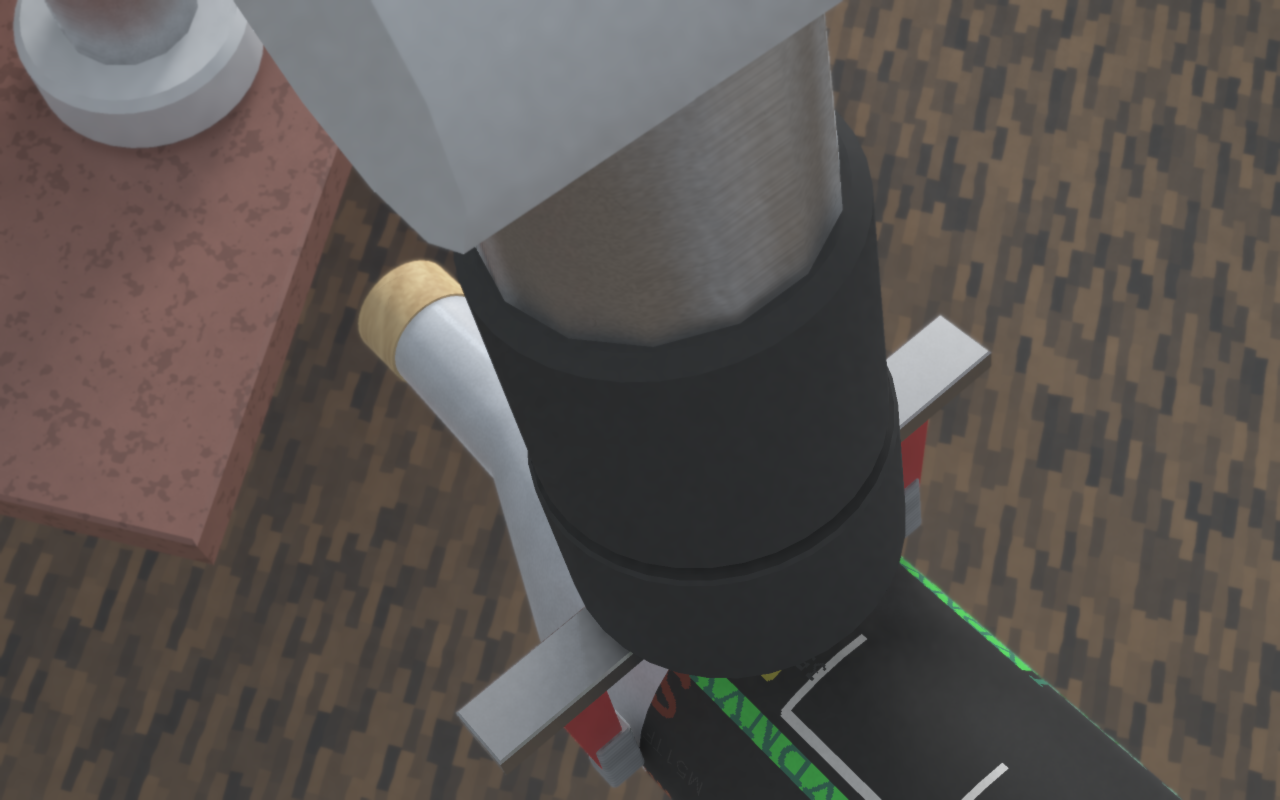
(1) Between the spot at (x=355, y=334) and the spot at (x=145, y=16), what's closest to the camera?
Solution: The spot at (x=145, y=16).
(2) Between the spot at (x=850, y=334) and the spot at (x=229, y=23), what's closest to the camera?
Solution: The spot at (x=850, y=334).
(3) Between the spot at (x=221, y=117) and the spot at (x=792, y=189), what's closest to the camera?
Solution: The spot at (x=792, y=189).
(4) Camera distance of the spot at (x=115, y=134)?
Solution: 691mm.
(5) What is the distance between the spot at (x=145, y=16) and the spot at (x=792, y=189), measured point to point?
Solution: 498mm.
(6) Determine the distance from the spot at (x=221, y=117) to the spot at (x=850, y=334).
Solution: 510mm.
